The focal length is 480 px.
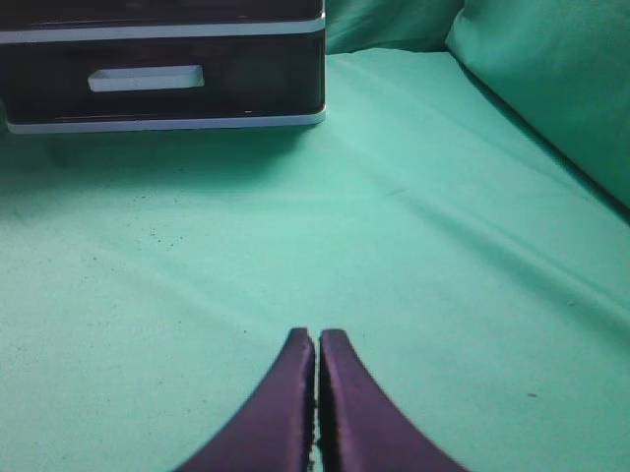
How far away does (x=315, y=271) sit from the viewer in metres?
0.328

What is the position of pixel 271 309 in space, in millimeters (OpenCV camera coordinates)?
(-29, 57, 303)

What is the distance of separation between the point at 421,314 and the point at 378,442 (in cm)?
23.3

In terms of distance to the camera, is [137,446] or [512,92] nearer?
[137,446]

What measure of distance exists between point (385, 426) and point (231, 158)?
0.396 meters

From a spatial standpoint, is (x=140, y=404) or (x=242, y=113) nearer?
(x=140, y=404)

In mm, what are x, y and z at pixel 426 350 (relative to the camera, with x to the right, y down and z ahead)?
(62, 75, 275)

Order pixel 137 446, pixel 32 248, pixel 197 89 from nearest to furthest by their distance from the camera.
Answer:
1. pixel 137 446
2. pixel 32 248
3. pixel 197 89

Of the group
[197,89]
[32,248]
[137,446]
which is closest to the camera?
[137,446]

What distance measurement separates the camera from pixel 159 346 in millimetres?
284

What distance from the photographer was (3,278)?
0.333 m

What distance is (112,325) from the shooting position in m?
0.297

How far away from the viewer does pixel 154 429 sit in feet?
0.802

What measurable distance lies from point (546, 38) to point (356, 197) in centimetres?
22.7

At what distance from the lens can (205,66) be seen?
0.466 meters

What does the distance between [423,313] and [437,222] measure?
0.092 m

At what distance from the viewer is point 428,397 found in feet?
0.829

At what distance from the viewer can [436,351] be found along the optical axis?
10.81 inches

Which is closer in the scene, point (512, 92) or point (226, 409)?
point (226, 409)

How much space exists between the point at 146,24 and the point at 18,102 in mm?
158

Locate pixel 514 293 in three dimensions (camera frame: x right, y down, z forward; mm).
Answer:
(124, 47, 307)

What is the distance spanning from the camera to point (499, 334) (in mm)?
282

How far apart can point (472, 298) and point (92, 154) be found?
1.202 ft
